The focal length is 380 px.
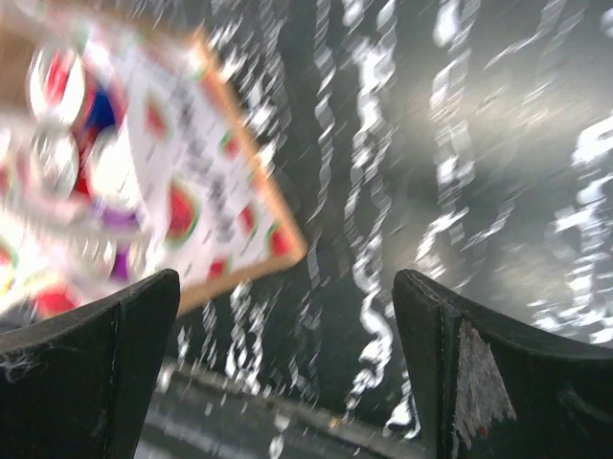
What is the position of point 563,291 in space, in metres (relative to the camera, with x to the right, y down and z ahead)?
(0.178, 0.041, 0.259)

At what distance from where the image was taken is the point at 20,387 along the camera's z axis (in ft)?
0.21

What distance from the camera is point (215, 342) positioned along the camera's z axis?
398 millimetres

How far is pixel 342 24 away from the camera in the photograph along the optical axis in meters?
0.28

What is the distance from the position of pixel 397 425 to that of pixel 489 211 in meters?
0.20

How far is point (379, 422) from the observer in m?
0.34

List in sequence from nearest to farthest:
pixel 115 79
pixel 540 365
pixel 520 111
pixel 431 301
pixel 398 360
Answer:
1. pixel 540 365
2. pixel 431 301
3. pixel 115 79
4. pixel 520 111
5. pixel 398 360

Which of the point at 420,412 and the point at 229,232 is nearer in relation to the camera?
the point at 420,412

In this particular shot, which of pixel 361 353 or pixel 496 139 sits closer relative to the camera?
pixel 496 139

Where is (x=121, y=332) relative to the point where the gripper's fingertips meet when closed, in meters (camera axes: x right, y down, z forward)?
(-0.041, 0.009, -0.051)

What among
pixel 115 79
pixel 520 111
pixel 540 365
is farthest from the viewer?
pixel 520 111

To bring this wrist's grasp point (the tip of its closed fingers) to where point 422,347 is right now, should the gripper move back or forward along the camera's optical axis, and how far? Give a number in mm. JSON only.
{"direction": "back", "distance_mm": 33}

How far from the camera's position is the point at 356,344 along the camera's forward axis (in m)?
0.33

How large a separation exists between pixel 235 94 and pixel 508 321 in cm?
30.3

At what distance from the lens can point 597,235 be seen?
245mm

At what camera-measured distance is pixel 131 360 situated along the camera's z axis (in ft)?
0.34

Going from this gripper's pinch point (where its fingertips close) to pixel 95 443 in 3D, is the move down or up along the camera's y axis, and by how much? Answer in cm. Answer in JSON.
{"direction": "down", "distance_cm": 3.2}

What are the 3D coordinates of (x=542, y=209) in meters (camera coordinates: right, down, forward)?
(0.161, -0.016, 0.255)

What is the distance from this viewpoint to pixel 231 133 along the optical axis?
32.1cm

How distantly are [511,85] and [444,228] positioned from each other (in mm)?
106

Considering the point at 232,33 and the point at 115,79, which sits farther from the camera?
the point at 232,33

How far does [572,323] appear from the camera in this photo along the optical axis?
261 mm

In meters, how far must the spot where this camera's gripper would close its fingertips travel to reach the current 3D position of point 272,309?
0.22

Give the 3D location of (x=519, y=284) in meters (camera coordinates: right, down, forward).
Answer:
(0.153, 0.037, 0.270)

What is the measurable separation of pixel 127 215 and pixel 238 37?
180 mm

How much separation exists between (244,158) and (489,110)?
0.631 feet

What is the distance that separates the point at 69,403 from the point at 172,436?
1.482 ft
